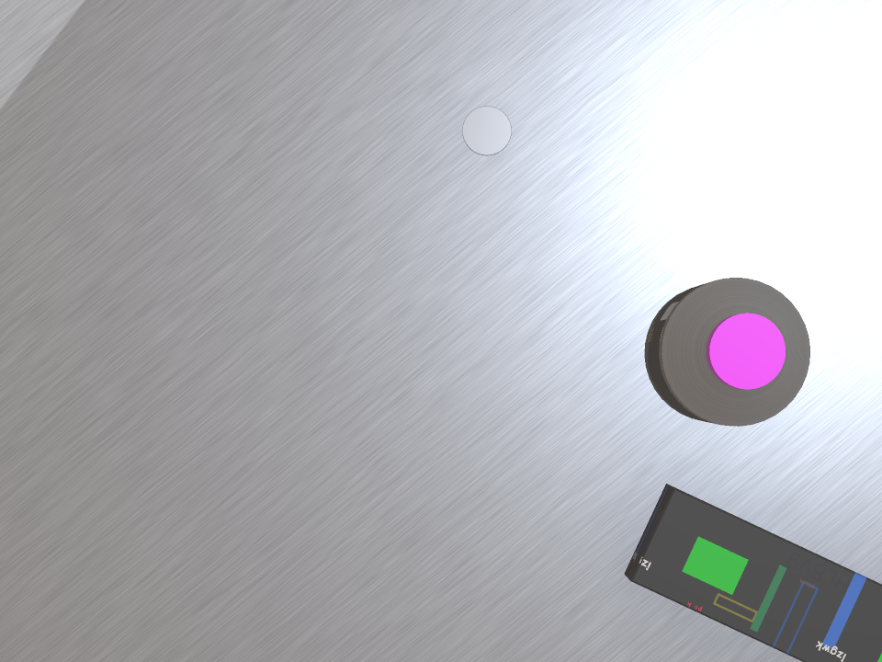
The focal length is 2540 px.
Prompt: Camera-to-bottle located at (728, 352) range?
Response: around 99.7 cm

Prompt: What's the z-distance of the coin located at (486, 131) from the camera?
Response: around 112.4 cm

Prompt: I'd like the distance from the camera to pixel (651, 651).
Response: around 112.3 cm

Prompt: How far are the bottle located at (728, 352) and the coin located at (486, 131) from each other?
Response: around 18.5 cm

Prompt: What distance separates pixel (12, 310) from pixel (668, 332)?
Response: around 29.7 cm

